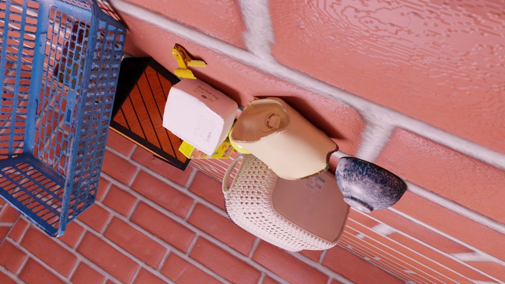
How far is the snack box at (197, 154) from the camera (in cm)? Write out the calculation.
Opposite edges: (181, 152), (233, 147)
True size ≈ 10.3 cm
Size in pixels = √((233 - 181)² + (152 - 147)²) = 52 px
Focal length ≈ 360 px
Distance = focal length × true size / size in pixels = 360 × 10.3 / 52 = 71.3 cm
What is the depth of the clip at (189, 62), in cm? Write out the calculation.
Opposite edges: (174, 45), (205, 67)
True size ≈ 5.4 cm
Size in pixels = √((205 - 174)² + (67 - 45)²) = 38 px
Distance = focal length × true size / size in pixels = 360 × 5.4 / 38 = 51.2 cm
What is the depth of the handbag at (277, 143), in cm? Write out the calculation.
Opposite edges: (244, 108), (326, 169)
True size ≈ 14.8 cm
Size in pixels = √((326 - 244)² + (169 - 108)²) = 102 px
Distance = focal length × true size / size in pixels = 360 × 14.8 / 102 = 52.2 cm
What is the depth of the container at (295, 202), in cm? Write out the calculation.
Opposite edges: (221, 186), (348, 215)
True size ≈ 26.0 cm
Size in pixels = √((348 - 221)² + (215 - 186)²) = 130 px
Distance = focal length × true size / size in pixels = 360 × 26.0 / 130 = 72.0 cm
